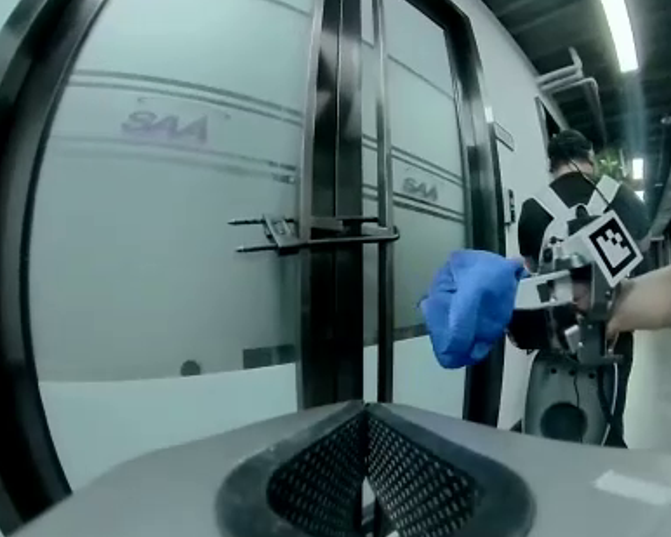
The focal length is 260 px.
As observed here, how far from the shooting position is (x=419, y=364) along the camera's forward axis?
0.867m

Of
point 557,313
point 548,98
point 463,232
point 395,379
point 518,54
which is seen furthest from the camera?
point 548,98

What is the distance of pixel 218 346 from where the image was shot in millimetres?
549

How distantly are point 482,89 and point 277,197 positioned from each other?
1.242m

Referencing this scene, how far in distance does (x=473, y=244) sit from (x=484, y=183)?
11.68 inches

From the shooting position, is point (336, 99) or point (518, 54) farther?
point (518, 54)

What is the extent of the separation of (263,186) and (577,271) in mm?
622

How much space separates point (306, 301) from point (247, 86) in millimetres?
567

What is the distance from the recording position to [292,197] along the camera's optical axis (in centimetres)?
65.2

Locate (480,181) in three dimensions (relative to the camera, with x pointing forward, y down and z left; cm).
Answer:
(107.5, -41.2, -66.3)

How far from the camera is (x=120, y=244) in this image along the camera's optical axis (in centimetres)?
46.0

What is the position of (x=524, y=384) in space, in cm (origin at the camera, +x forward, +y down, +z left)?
(128.7, 72.2, -115.3)

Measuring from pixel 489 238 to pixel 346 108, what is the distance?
80.3cm

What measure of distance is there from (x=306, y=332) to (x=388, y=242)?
12.31 inches

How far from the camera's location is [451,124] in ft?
3.443

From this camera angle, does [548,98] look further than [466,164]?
Yes

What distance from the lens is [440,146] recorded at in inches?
39.09

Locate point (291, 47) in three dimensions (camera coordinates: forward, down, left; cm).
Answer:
(65.5, -65.6, 14.6)

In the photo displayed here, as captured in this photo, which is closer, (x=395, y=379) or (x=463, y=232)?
(x=395, y=379)

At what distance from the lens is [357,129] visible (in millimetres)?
754

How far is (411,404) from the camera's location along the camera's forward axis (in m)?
0.840

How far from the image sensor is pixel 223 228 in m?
0.569

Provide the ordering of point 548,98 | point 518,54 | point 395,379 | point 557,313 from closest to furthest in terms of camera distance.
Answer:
1. point 557,313
2. point 395,379
3. point 518,54
4. point 548,98
